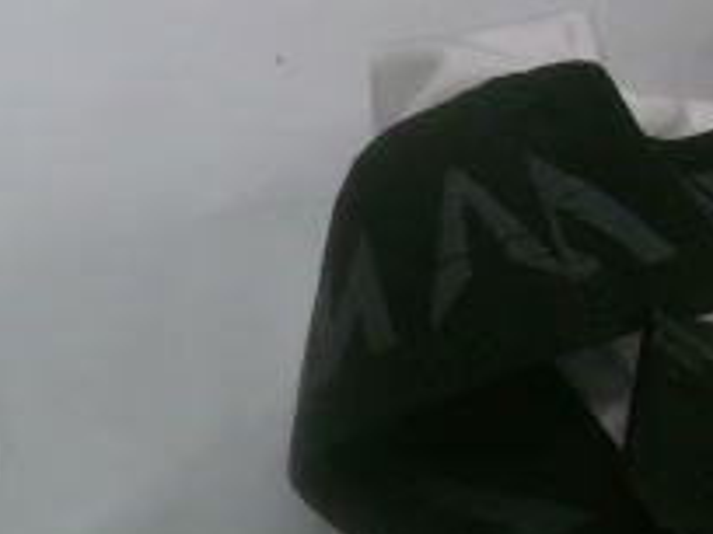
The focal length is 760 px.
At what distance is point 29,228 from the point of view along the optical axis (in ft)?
0.535

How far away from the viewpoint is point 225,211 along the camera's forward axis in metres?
0.178

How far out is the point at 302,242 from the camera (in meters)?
0.176

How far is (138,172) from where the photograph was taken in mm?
180

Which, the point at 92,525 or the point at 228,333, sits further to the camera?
the point at 228,333

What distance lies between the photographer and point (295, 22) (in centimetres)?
23.0

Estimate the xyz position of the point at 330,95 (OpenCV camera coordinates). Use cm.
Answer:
(-0.8, -4.7, 21.1)

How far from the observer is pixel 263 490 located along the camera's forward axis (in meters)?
0.137

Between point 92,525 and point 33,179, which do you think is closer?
point 92,525

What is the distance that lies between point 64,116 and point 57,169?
1.9 centimetres

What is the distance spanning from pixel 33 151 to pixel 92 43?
0.046 meters

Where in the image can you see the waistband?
(491, 235)

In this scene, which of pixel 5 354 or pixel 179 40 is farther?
pixel 179 40

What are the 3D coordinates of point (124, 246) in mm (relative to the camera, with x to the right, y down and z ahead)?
(-52, -5, 165)

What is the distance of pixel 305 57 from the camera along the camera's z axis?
0.722ft

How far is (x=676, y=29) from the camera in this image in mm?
262
